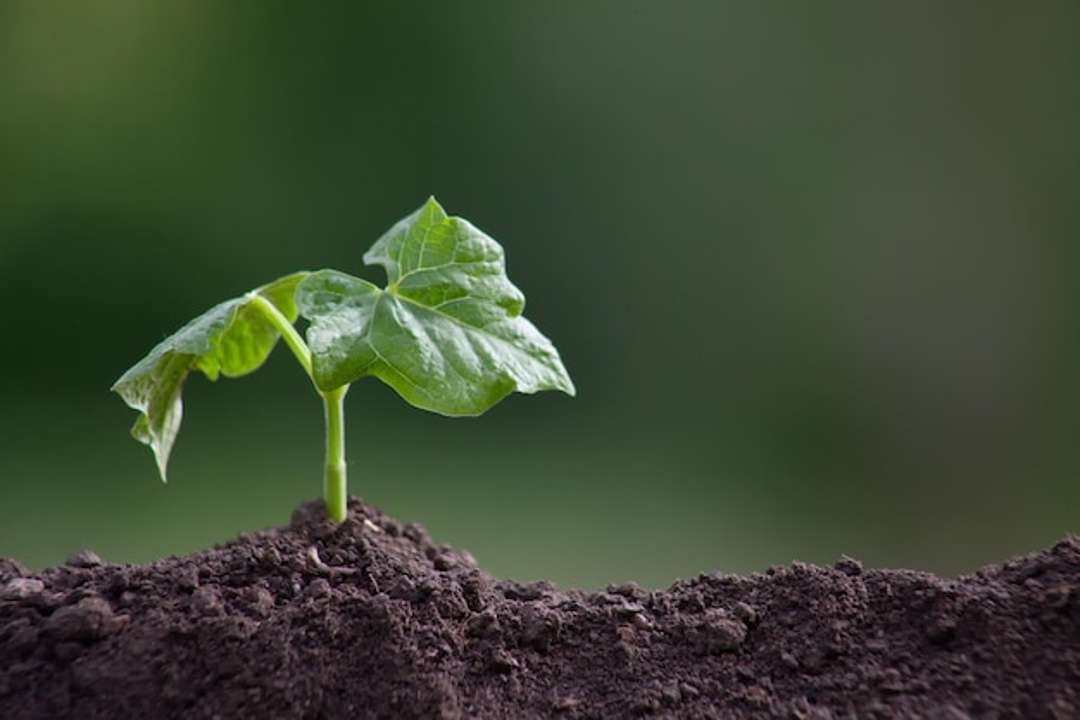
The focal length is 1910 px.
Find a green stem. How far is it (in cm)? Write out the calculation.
Pixel: (330, 404)
Endpoints: (257, 294), (344, 520)
Size in the image = √((344 - 257)² + (520 - 294)²) = 242 px
Actual size ≈ 4.5 cm
Depth = focal length × actual size / size in the image = 1910 × 4.5 / 242 = 35.5 cm
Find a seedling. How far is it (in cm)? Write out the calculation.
Pixel: (364, 334)
Endpoints: (113, 385), (523, 306)
Size in the image = √((523 - 113)² + (385 - 306)²) = 418 px
Actual size ≈ 7.5 cm
Depth = focal length × actual size / size in the image = 1910 × 7.5 / 418 = 34.3 cm
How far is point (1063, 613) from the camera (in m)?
0.310
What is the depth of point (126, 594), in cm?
32.1
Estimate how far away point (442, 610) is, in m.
0.325
